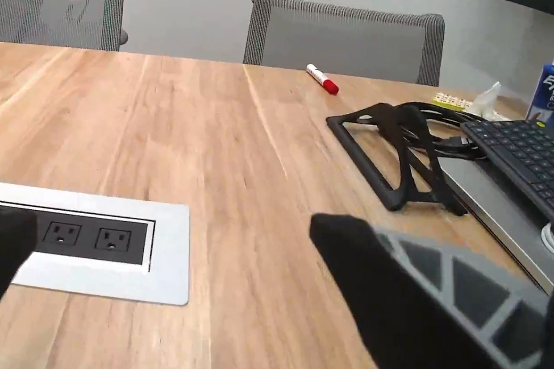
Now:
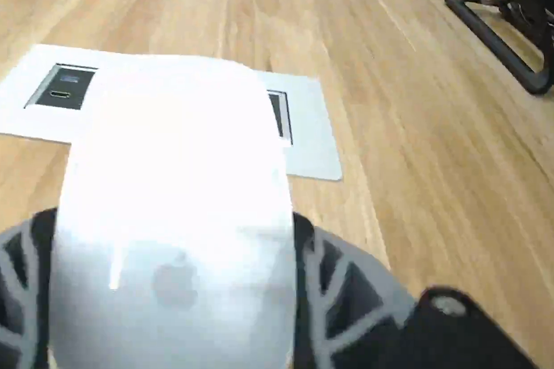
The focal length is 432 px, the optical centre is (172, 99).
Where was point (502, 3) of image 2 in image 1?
[373, 123]
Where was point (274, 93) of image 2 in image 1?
[144, 221]
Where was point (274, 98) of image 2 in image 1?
[143, 227]
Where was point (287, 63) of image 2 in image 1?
[164, 191]
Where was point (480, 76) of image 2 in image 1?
[341, 196]
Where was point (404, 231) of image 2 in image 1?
[233, 351]
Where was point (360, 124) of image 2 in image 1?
[217, 249]
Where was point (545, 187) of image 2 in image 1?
hidden
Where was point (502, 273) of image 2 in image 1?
out of view
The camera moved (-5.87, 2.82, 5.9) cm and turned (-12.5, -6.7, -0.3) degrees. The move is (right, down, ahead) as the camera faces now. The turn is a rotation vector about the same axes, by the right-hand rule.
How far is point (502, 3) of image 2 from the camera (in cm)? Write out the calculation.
Same point in image 1: (373, 123)
Lens distortion: too large to triangulate
Estimated depth ≈ 51.0 cm
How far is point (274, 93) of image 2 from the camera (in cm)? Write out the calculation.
Same point in image 1: (144, 221)
Lens distortion: small
Without the rotation = (144, 221) rotated by (12.5, 6.7, 0.3) degrees = (194, 124)
Parallax in x = 194 - 274 = -80 px
Pixels from centre = 194 - 172 = 22 px
Depth = (focal length · move right - pixels from centre · move ahead) / parallax = (432 · (-5.87) - 22 · 5.9) / (-80) = (-2535.84 - 129.8) / (-80) = -2665.64 / (-80) = 33.3 cm
